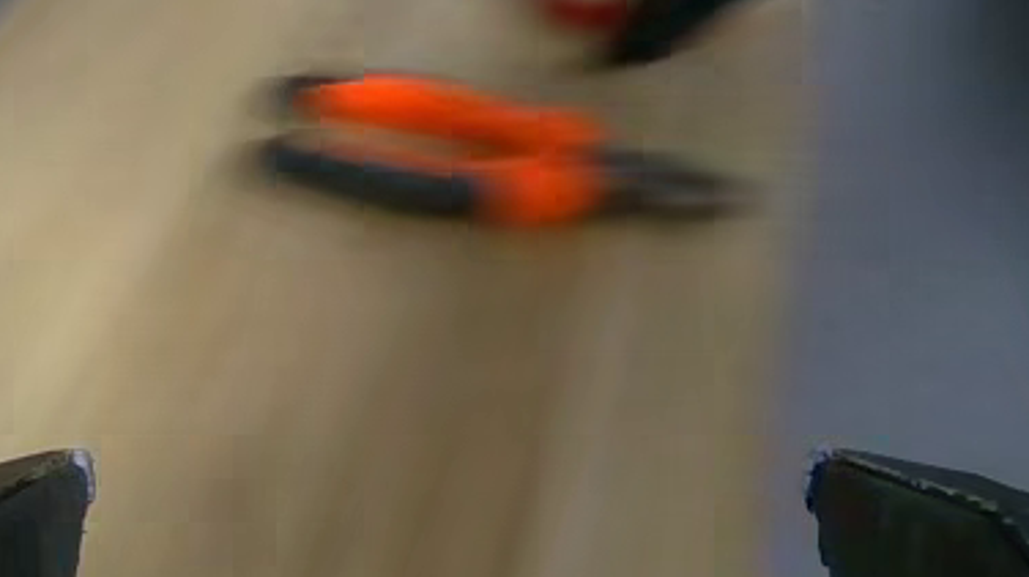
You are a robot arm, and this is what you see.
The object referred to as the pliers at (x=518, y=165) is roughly 14 cm long.
